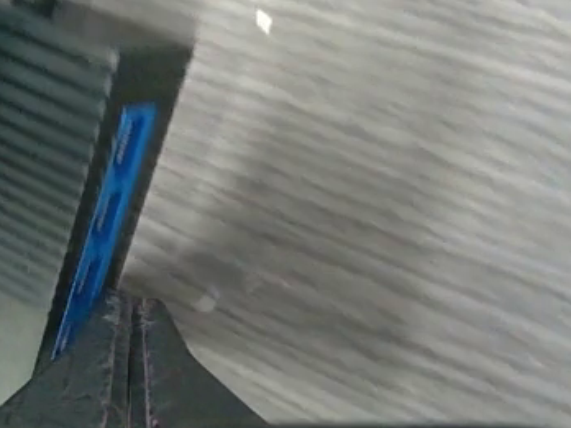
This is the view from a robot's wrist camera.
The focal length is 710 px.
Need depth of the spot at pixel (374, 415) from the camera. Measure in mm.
about 139 mm

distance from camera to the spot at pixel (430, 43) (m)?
about 0.124 m

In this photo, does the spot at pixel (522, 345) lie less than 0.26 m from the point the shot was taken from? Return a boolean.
true

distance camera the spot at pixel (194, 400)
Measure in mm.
about 88 mm

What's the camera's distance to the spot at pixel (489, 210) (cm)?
about 12.6 cm

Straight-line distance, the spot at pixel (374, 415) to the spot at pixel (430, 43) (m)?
about 0.068 m

